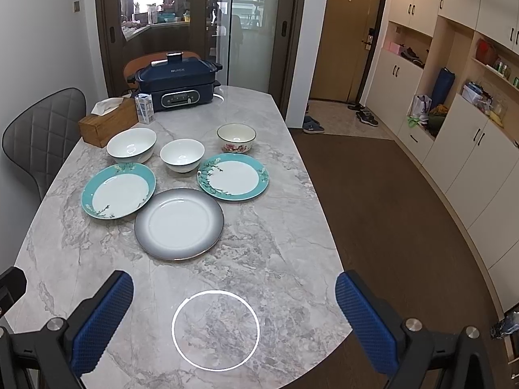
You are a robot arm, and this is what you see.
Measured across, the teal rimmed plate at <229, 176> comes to 19.2 cm.
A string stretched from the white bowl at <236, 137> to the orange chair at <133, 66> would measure 89.5 cm.
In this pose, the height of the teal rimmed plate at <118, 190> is 1.9 cm.
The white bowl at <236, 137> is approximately 10.6 cm in width.
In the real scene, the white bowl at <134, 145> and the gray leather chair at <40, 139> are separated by 55.8 cm, point to point.
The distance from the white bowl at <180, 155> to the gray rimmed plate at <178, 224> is 23.0 cm.
